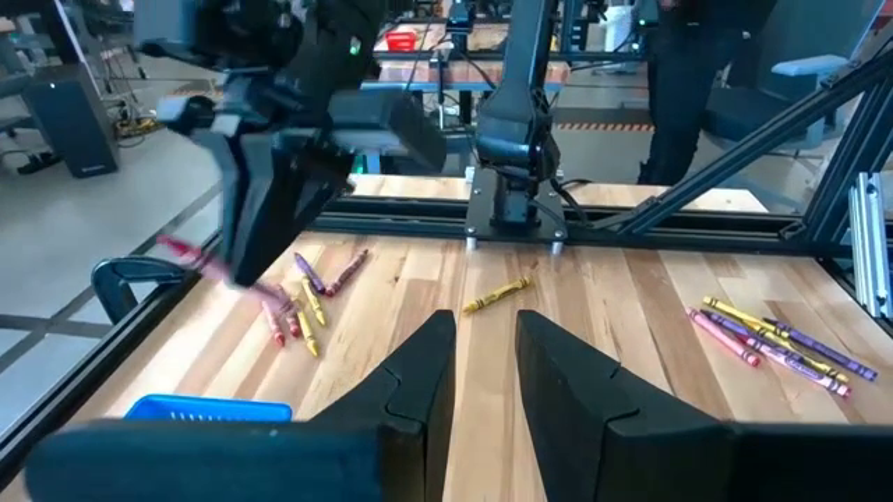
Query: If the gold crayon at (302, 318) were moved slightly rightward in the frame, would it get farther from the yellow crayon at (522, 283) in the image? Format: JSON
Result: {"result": "no"}
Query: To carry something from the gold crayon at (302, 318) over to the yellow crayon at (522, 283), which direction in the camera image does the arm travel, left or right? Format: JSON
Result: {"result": "right"}
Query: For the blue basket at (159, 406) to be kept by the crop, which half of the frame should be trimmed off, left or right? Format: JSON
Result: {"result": "right"}
